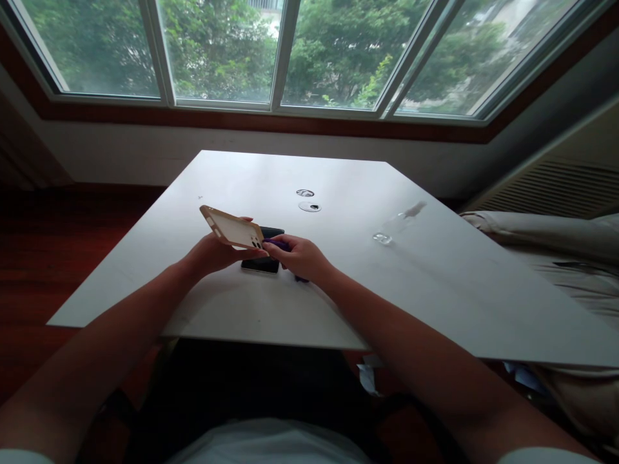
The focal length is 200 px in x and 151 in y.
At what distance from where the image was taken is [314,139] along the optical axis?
1.77 metres

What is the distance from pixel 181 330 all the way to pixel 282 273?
0.21 metres

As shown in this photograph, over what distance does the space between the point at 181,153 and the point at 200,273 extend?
5.939ft

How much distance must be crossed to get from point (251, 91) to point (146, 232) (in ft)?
32.40

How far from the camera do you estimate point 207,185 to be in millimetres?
616

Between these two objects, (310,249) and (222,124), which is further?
(222,124)

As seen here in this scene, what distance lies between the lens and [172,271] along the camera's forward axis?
0.855 ft

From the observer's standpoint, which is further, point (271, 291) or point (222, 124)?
point (222, 124)

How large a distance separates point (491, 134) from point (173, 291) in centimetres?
258.9

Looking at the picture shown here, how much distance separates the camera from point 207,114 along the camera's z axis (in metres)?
1.20

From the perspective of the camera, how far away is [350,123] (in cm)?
161.0

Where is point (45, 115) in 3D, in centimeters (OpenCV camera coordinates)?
(-168.5, -102.7, 85.4)

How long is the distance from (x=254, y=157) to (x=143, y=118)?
1018mm

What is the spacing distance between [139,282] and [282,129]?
171.6 centimetres

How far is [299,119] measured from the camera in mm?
1491

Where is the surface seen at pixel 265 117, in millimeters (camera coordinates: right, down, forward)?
(-305, -1066, 1378)

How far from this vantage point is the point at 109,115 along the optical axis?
101.1 centimetres

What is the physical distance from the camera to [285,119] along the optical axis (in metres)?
1.44

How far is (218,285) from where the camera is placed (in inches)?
12.64

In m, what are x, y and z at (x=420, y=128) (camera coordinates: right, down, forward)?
(0.794, -1.044, 1.858)
